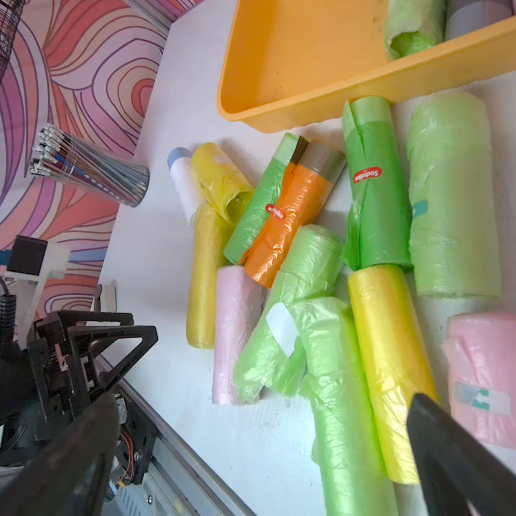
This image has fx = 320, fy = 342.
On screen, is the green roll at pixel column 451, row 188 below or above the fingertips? above
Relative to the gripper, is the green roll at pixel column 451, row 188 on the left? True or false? false
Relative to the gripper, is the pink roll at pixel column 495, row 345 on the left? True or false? false
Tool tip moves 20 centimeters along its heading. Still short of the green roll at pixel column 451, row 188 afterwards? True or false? false
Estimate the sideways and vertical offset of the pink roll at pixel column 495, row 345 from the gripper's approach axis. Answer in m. 0.134 meters right, then 0.051 meters down
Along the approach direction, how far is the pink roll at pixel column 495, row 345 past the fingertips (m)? 0.077 meters
